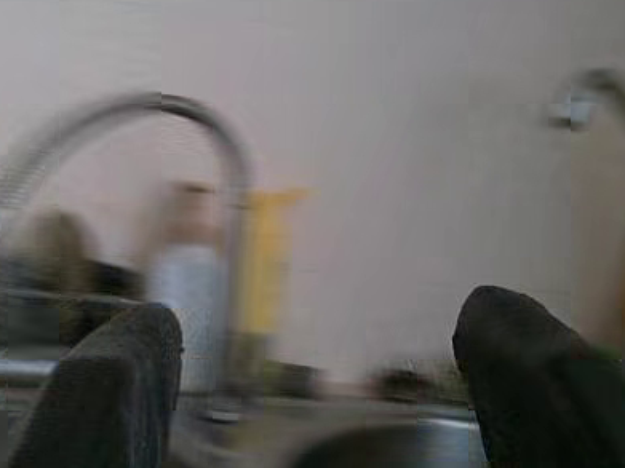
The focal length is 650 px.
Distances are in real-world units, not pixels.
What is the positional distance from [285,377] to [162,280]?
0.156m

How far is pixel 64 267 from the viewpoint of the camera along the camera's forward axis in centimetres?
50.8

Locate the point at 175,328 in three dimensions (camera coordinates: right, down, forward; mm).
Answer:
(-21, 15, 99)

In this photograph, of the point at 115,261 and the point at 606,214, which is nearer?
the point at 115,261

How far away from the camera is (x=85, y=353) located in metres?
0.073

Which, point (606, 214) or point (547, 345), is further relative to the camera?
point (606, 214)

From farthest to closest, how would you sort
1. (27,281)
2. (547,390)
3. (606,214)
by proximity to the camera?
1. (606,214)
2. (27,281)
3. (547,390)

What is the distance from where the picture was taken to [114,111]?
41.9cm

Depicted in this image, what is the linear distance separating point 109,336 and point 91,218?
51.9cm

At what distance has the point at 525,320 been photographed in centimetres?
9.0

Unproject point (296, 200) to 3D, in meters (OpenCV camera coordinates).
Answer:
(-0.016, -0.032, 0.630)

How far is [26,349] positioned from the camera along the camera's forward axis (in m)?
0.505

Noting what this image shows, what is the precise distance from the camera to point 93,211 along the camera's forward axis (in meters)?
0.569

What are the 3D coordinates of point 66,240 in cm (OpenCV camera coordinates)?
(-19.8, 0.5, 50.7)

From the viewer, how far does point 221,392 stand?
0.510 meters

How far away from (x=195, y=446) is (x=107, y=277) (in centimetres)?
16.8

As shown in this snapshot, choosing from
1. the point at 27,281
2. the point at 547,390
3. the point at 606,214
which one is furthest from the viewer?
the point at 606,214

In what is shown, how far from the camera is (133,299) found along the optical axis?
53.8 centimetres

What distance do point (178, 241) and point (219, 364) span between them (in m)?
0.116

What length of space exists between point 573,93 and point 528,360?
1.906ft

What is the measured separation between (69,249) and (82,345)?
18.14 inches

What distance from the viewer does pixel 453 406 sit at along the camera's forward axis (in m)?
0.617
